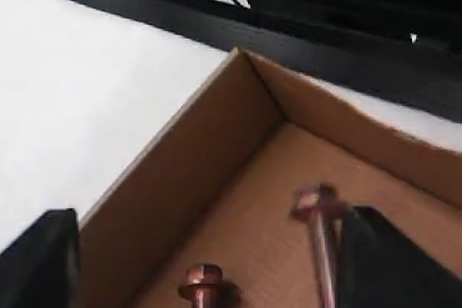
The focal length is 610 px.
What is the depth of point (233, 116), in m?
0.267
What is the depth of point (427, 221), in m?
0.232
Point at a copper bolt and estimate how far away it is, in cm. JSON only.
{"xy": [204, 283], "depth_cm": 23.3}
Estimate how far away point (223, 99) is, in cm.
25.8
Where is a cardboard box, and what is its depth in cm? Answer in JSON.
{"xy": [204, 196], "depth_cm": 27.5}
